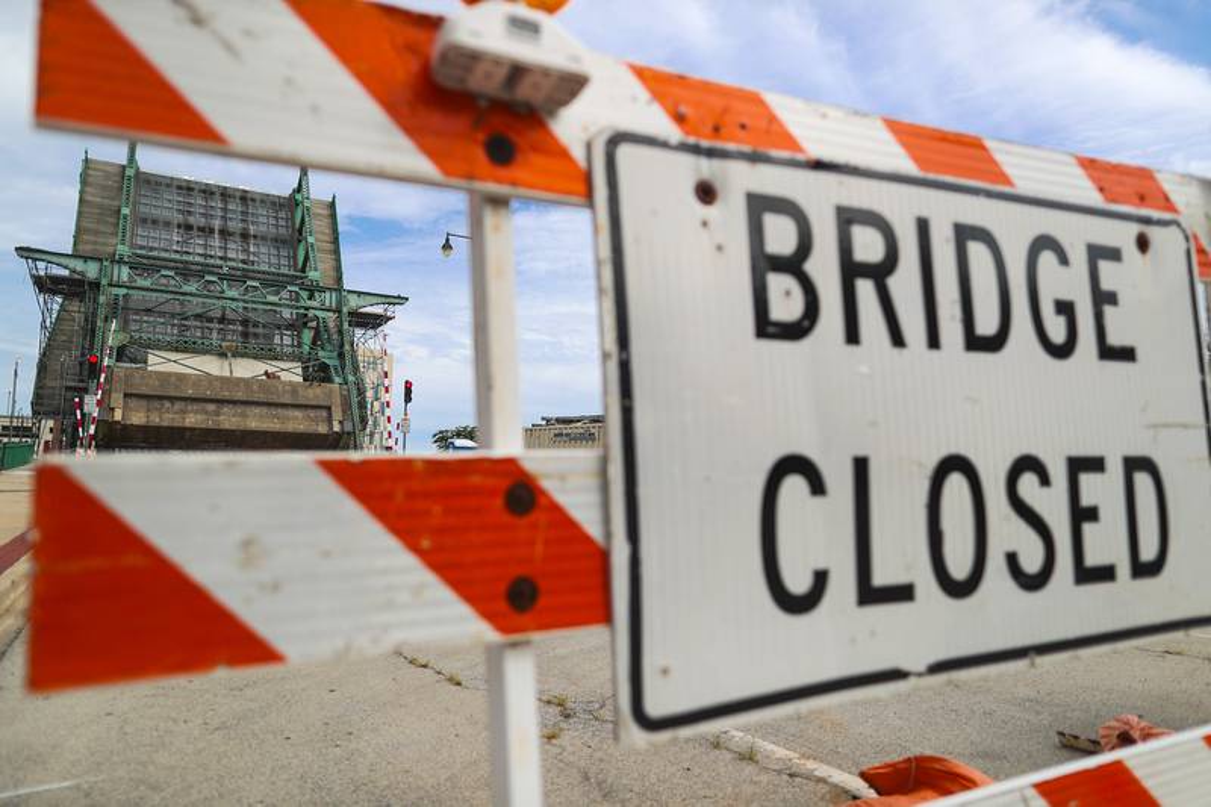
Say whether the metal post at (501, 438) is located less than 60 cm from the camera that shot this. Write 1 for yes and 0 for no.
0
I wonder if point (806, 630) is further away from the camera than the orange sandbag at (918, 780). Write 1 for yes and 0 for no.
0
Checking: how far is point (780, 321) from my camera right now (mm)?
About 1250 mm
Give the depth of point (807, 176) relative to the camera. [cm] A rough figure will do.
About 131 cm
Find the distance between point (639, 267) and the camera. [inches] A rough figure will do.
About 46 in
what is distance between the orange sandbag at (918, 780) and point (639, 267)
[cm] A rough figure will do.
About 135 cm
